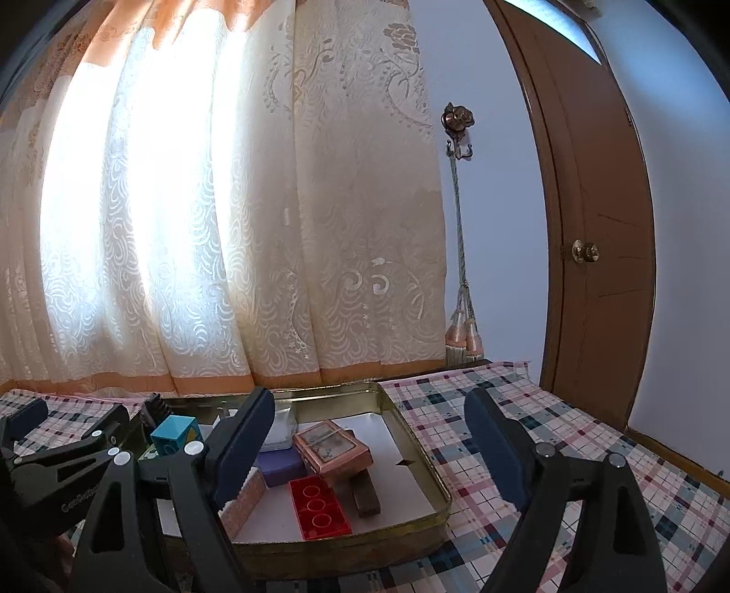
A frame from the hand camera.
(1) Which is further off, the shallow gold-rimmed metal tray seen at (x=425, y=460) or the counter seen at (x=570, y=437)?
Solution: the counter
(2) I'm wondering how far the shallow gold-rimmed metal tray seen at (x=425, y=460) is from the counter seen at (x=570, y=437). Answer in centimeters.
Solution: about 19.2 cm
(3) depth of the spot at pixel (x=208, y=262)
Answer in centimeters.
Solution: about 33.4 cm
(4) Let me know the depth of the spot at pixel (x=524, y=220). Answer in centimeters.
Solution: about 52.7 cm
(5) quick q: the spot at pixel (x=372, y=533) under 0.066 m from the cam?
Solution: no
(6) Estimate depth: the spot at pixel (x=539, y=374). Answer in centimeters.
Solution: about 62.5 cm
